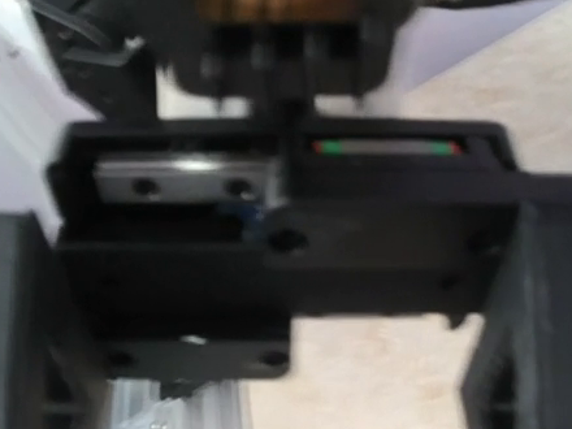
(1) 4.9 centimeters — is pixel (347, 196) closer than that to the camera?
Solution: nope
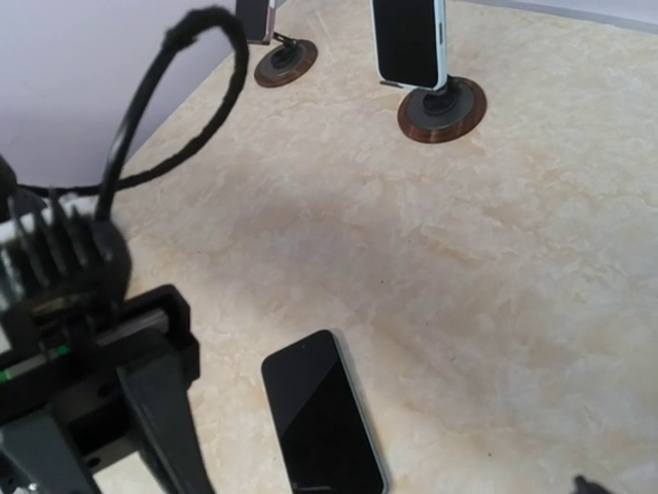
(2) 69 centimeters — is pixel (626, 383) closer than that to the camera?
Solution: yep
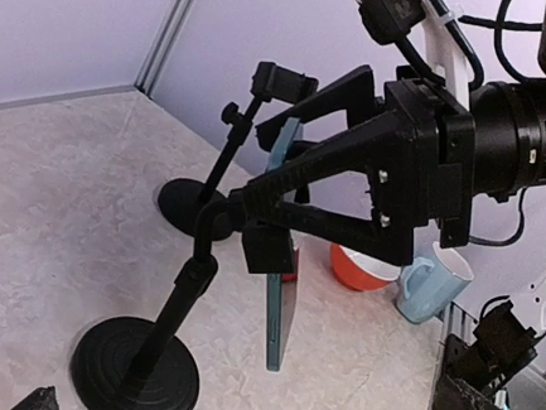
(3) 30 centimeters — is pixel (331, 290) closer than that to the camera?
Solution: nope
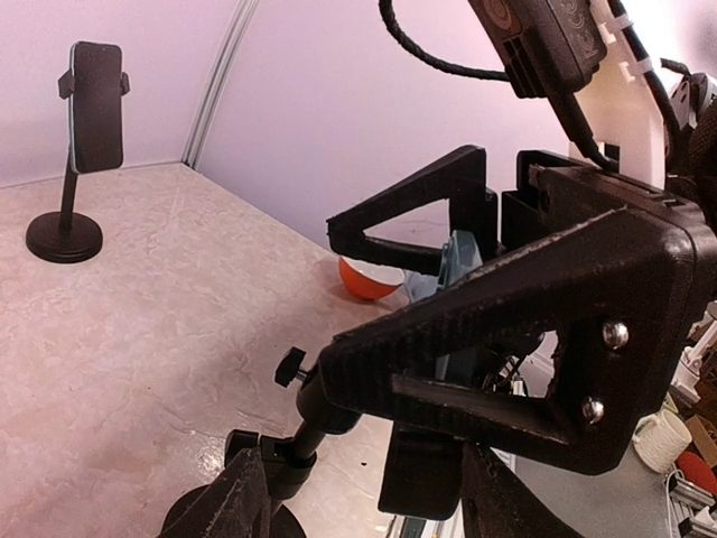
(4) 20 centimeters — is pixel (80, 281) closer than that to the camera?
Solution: nope
